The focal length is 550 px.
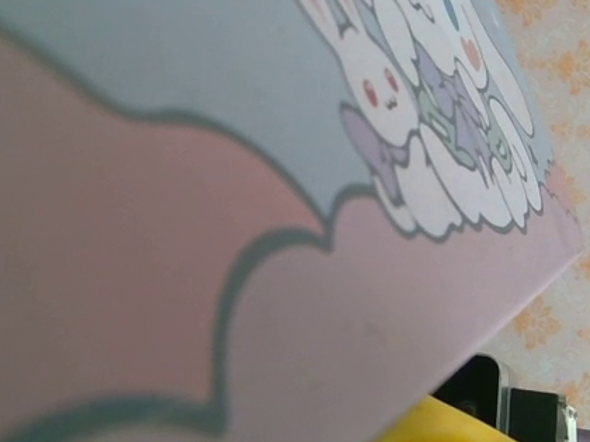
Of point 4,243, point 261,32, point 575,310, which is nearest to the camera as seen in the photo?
point 4,243

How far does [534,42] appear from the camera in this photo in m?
0.608

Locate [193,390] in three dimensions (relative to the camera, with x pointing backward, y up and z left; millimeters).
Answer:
(-43, -13, 8)

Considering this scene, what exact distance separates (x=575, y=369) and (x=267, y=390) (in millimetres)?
632

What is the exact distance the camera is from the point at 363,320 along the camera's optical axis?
0.060m

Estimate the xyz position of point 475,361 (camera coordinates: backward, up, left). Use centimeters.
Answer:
(-20.8, -5.3, -6.8)

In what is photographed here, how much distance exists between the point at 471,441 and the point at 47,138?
0.201 ft

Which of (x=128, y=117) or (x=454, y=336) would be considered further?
(x=454, y=336)

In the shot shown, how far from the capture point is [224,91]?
0.054 m

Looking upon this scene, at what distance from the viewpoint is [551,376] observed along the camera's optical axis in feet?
1.948

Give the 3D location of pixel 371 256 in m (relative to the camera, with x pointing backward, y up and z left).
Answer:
(-0.064, -0.004, -0.009)

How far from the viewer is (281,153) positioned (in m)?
0.058

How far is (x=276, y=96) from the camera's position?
0.060 meters

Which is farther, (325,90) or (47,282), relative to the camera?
(325,90)

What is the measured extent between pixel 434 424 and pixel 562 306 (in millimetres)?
589

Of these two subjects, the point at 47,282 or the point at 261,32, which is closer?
the point at 47,282

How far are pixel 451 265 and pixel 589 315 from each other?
1.924 ft

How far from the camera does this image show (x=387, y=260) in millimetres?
66

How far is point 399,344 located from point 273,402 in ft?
0.069

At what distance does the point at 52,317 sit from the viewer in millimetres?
38

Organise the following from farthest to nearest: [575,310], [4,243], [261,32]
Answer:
1. [575,310]
2. [261,32]
3. [4,243]

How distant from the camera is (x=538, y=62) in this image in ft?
1.988
